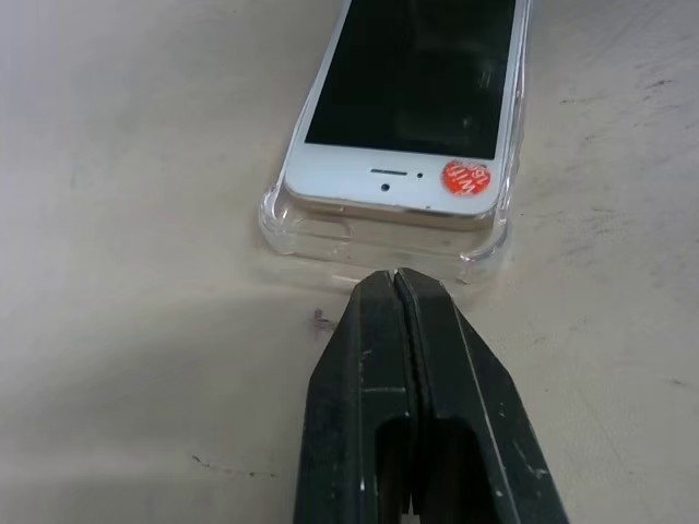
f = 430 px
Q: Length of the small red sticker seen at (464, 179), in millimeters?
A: 11 millimeters
